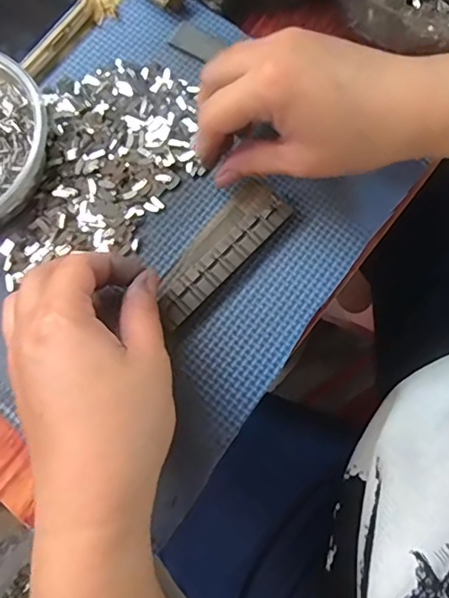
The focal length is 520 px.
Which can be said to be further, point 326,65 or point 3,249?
point 3,249

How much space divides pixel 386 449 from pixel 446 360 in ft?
0.316

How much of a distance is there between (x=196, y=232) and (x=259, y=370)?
0.295 ft

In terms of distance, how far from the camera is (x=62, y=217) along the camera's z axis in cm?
30.9

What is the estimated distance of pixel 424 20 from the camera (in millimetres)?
318

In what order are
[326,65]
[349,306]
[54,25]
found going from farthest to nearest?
[349,306] > [54,25] > [326,65]

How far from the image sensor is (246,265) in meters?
0.304

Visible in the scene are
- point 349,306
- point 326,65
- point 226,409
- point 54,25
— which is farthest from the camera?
point 349,306

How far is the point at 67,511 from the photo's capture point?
21.0 cm

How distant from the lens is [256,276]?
0.304 meters

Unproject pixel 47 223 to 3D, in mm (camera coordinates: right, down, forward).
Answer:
(-102, -45, 310)

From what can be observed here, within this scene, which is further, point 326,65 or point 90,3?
point 90,3

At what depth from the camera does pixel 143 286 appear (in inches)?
10.71

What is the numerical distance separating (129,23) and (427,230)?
0.291 meters

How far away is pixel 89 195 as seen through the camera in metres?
0.312

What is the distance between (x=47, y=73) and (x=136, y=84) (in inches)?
2.44

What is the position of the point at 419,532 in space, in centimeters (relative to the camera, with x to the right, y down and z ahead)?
(10.0, 11.8, 26.9)

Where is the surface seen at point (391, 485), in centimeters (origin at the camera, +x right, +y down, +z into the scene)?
(9.8, 10.8, 30.6)

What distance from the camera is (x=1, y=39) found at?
0.335m

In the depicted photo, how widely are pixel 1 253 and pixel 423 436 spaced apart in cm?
28.0

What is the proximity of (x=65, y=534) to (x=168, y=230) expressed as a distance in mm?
171

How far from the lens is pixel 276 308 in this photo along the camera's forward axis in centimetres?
30.1

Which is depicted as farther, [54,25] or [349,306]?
[349,306]
